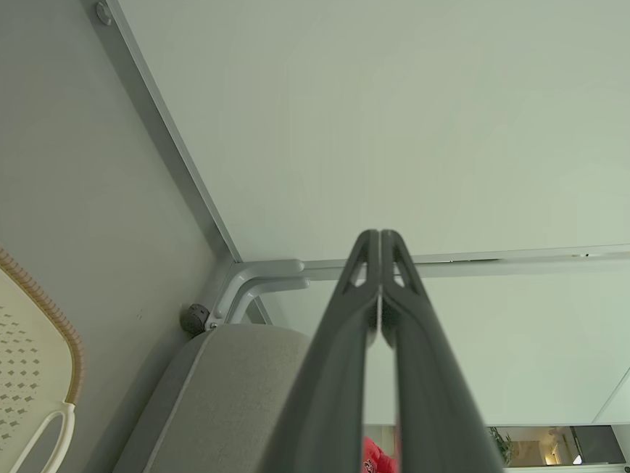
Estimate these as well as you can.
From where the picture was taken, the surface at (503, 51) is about 49.9 centimeters away.
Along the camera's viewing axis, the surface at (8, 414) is 37.5 centimeters out.
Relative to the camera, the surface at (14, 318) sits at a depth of 38.1 centimeters.
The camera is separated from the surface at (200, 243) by 89.1 centimeters.
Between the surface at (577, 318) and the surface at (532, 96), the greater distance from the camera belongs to the surface at (577, 318).
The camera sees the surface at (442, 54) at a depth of 52.2 centimeters.
